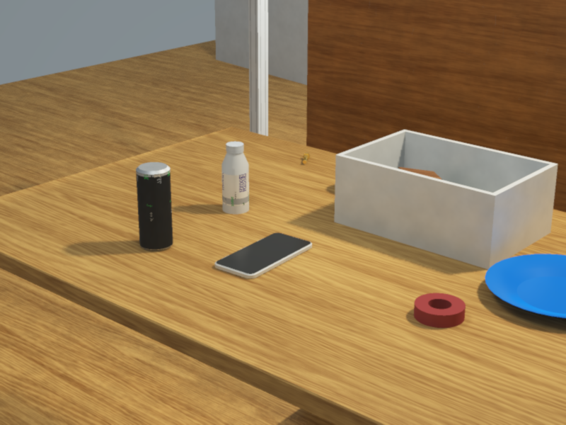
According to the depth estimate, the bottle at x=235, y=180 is 5.7 feet from the camera.
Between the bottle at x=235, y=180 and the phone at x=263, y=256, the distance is 0.7 feet.
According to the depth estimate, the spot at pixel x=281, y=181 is 6.3 feet from the camera.
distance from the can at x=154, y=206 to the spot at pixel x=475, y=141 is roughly 2.9 feet
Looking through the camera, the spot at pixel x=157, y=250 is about 5.2 feet away.
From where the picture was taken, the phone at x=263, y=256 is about 5.1 feet away.
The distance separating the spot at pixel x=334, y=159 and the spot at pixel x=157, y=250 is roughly 1.9 feet.
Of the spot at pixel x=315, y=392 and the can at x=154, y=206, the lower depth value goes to the spot at pixel x=315, y=392.
